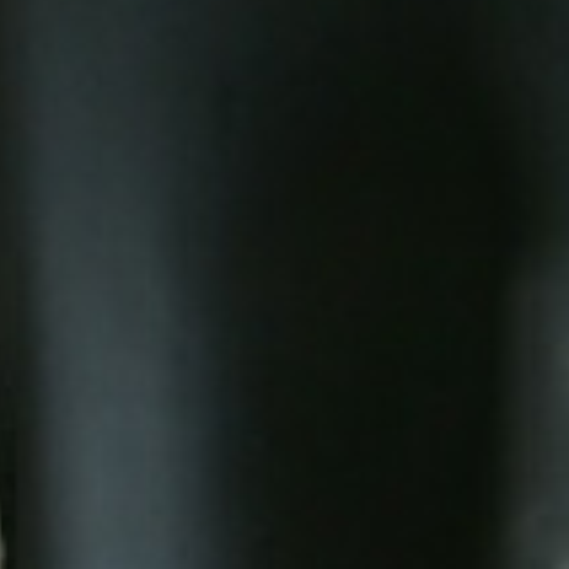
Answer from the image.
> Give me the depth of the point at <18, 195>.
around 16.3 centimeters
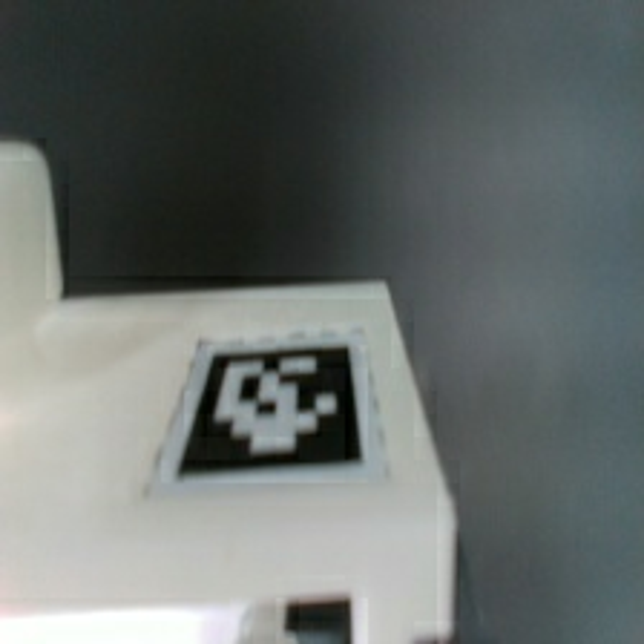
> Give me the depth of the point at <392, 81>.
around 12.7 centimeters
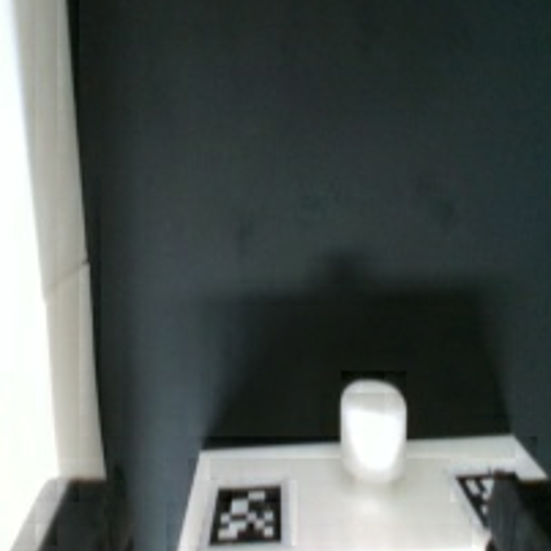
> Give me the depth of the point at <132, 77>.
around 13.8 centimeters
